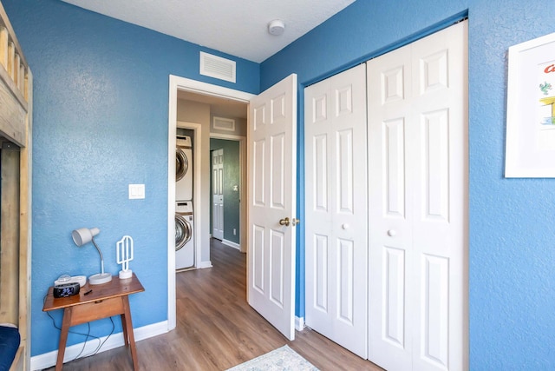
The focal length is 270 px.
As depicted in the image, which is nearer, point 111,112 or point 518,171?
point 518,171

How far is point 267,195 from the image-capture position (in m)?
2.39

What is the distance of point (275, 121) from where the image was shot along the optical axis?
2281 mm

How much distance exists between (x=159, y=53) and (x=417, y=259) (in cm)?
242

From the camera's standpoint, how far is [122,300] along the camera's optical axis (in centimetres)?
174

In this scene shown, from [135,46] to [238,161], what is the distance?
127 inches

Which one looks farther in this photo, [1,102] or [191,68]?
[191,68]

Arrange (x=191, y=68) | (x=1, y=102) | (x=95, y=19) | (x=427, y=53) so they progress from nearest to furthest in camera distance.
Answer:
(x=1, y=102) < (x=427, y=53) < (x=95, y=19) < (x=191, y=68)

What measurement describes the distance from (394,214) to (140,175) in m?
1.89

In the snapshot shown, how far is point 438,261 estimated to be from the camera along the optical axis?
57.6 inches

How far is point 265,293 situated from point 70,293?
1.42m

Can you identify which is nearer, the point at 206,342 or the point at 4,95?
the point at 4,95

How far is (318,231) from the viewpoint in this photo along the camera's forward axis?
216 centimetres

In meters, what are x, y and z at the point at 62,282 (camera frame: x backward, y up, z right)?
(-1.68, -0.61, -1.35)

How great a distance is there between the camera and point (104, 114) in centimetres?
199

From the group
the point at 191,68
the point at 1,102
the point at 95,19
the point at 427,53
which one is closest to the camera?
the point at 1,102

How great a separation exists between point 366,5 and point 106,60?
189cm

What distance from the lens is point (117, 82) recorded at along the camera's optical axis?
6.69 ft

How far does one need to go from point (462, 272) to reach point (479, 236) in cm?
22

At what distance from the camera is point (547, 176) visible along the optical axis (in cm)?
109

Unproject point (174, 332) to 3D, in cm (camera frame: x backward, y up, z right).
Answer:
(-221, -121, -85)

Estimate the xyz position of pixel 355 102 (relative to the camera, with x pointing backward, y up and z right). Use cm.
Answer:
(-188, 58, 54)

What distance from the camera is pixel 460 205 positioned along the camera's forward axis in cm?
138
